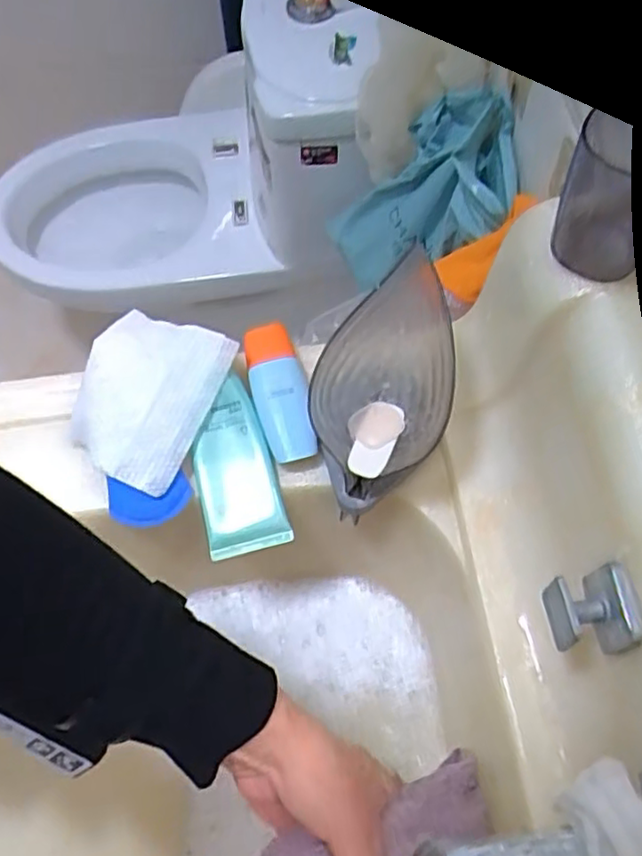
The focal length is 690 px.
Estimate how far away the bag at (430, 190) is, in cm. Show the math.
Edges: (331, 232), (514, 130)
True size ≈ 23.5 cm
Size in pixels = √((514 - 331)² + (232 - 130)²) = 210 px
Distance = focal length · true size / size in pixels = 690 · 23.5 / 210 = 77.2 cm
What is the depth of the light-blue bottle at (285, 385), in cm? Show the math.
Edges: (261, 326), (300, 461)
True size ≈ 10.7 cm
Size in pixels = √((300 - 261)² + (461 - 326)²) = 141 px
Distance = focal length · true size / size in pixels = 690 · 10.7 / 141 = 52.4 cm
